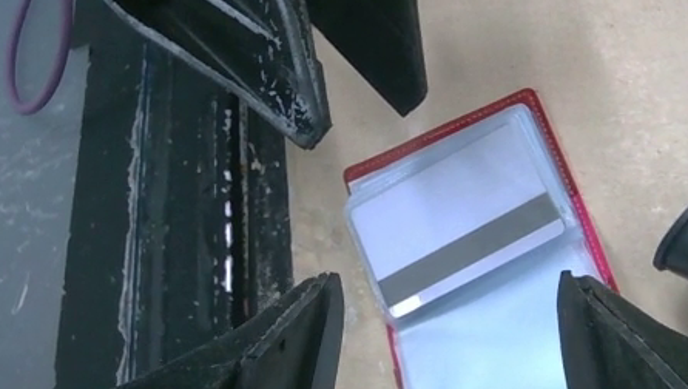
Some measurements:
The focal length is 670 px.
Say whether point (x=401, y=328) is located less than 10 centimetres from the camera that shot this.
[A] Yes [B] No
[B] No

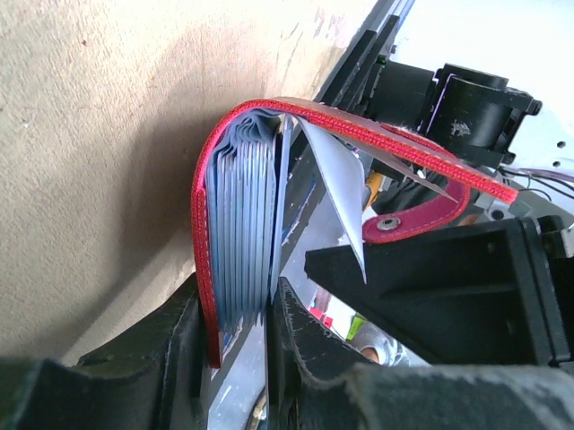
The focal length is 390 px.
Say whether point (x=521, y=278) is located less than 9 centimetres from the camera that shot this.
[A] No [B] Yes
[A] No

